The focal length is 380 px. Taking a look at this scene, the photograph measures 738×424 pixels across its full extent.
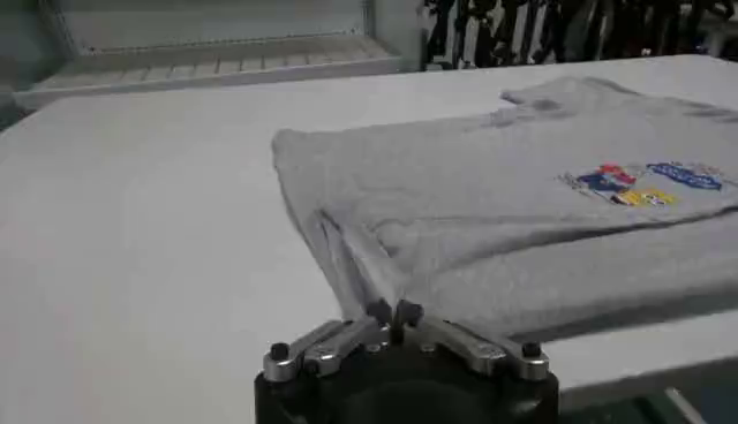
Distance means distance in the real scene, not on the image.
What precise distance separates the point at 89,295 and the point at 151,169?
186 mm

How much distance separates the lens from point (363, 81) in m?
0.654

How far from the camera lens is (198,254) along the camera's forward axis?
0.965 ft

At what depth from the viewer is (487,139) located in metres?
0.452

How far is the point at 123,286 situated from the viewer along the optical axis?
0.268 meters

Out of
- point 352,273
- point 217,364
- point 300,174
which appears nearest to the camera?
point 217,364

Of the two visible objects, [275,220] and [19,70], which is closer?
[275,220]

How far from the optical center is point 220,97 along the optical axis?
60.1cm

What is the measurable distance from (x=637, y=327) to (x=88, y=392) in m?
0.317

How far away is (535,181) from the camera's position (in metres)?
0.369

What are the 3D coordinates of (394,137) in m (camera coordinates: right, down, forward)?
(0.029, -0.094, 0.452)

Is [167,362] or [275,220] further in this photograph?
[275,220]

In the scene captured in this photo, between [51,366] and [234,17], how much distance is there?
4.030 feet

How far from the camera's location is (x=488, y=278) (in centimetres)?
25.5

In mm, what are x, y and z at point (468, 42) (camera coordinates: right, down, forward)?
(290, -515, 1115)

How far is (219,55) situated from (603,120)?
100.8 centimetres

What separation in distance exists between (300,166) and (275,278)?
0.162 meters

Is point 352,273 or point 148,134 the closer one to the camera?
point 352,273

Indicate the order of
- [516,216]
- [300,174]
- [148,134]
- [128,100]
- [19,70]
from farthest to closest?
[19,70] > [128,100] > [148,134] > [300,174] > [516,216]

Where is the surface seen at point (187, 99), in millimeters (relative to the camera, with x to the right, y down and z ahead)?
(-289, -185, 598)

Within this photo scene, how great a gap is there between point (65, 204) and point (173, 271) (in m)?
0.171

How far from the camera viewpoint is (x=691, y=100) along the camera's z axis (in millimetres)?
548

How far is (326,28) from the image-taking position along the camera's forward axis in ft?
4.178
